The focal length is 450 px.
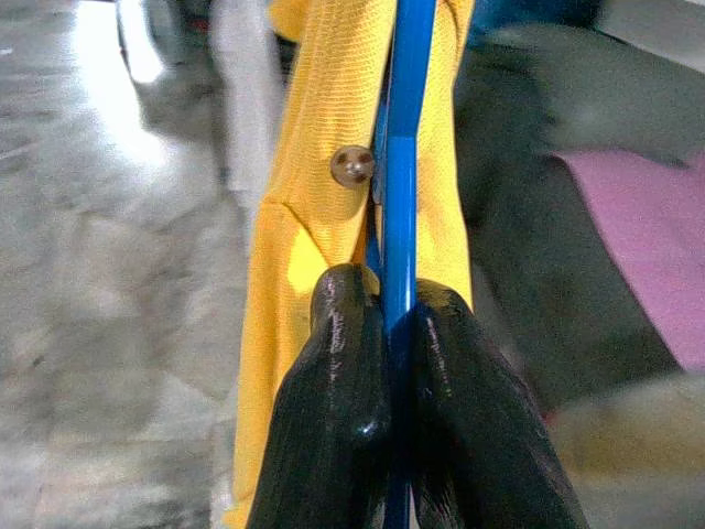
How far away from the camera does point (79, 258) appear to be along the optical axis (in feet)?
3.413

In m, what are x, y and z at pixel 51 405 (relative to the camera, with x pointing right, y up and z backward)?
(-0.559, -0.259, -0.819)

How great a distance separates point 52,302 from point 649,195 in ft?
4.056

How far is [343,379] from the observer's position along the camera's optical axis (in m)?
0.063

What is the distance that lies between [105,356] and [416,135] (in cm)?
97.1

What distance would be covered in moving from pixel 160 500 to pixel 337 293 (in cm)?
83.2

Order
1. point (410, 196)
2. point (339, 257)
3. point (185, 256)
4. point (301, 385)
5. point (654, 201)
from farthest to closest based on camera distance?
point (185, 256) → point (654, 201) → point (339, 257) → point (410, 196) → point (301, 385)

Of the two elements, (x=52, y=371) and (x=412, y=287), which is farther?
(x=52, y=371)

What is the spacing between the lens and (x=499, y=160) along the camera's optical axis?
40.80 inches

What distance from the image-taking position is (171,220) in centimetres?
117.6

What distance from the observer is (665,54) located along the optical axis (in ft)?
2.921

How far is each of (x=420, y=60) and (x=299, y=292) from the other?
62 mm

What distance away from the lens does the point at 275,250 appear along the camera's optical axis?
4.83 inches

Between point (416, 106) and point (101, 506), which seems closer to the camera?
point (416, 106)

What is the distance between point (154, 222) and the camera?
1164 mm

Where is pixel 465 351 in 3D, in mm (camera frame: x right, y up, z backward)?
(17, -13, -67)

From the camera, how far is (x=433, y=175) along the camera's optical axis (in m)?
0.110

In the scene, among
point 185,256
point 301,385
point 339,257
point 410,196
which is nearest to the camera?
point 301,385

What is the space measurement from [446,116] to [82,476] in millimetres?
894

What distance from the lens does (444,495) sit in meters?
0.062

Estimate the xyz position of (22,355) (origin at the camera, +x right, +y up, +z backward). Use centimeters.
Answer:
(-64.9, -17.8, -87.0)

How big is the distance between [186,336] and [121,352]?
0.413ft

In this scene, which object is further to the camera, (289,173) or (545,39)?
(545,39)
